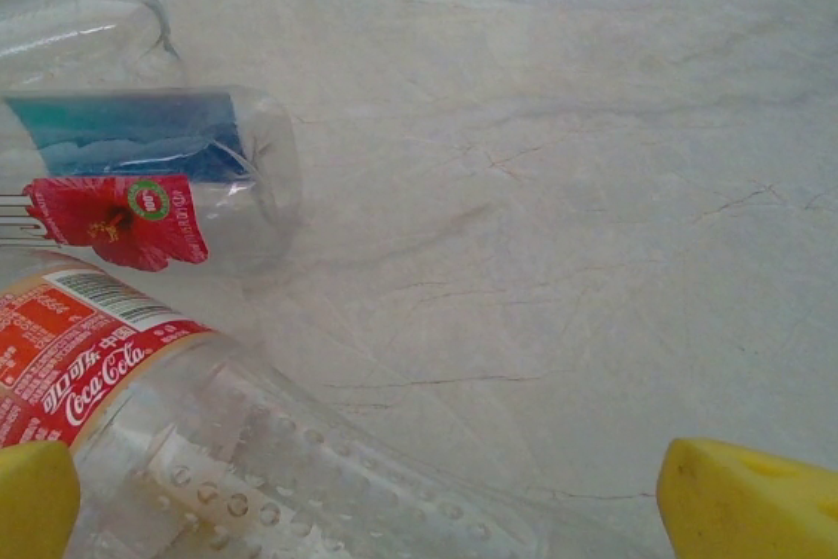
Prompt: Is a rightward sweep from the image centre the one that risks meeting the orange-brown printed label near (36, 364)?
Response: no

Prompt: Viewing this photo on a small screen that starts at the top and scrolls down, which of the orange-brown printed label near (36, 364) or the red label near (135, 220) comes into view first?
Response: the red label

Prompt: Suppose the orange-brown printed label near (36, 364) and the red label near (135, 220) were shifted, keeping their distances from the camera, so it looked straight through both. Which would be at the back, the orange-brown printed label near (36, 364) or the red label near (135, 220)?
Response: the red label

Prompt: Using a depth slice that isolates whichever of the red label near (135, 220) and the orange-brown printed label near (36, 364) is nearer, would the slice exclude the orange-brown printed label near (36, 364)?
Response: no

